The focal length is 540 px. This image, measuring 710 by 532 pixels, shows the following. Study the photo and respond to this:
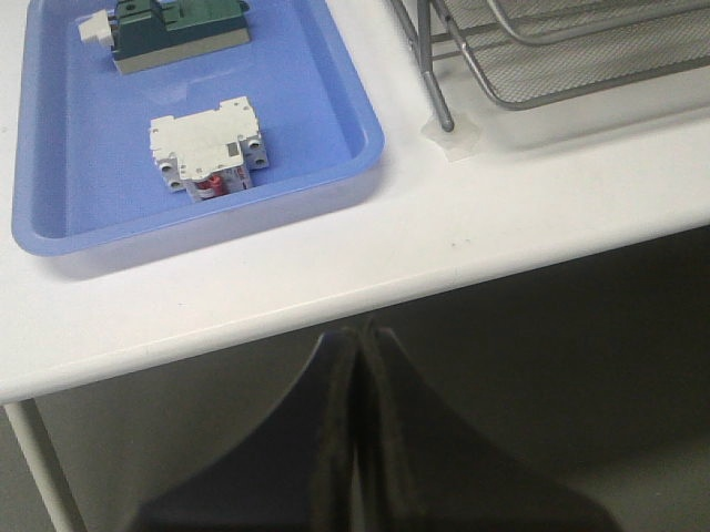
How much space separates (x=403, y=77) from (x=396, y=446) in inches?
16.70

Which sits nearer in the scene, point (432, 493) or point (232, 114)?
point (432, 493)

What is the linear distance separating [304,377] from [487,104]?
1.249 ft

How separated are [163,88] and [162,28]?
49 millimetres

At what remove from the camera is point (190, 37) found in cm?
47.3

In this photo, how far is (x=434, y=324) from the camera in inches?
39.94

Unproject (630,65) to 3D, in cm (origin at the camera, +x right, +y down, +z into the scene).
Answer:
(21.7, -13.9, 43.3)

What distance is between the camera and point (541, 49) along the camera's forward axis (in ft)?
1.474

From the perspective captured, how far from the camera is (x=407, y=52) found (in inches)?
18.79

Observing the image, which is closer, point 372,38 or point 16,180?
point 16,180

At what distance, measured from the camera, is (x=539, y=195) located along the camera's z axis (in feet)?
1.259

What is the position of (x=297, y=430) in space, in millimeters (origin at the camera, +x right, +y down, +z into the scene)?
(-8, 27, 78)

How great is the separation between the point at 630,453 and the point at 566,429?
10.3cm

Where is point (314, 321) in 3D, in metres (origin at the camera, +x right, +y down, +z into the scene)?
(-0.027, 0.053, 0.356)

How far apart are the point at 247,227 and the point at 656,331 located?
0.861 meters

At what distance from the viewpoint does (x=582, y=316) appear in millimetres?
997

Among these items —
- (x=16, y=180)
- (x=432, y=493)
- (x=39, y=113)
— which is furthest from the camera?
(x=39, y=113)

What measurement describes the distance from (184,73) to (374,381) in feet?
1.461

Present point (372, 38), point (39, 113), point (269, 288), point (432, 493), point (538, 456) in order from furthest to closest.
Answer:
point (538, 456) > point (372, 38) > point (39, 113) > point (269, 288) > point (432, 493)

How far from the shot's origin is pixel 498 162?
1.322 feet

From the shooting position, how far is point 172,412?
92.3 centimetres

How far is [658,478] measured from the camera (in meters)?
0.871

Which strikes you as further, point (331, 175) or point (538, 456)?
point (538, 456)
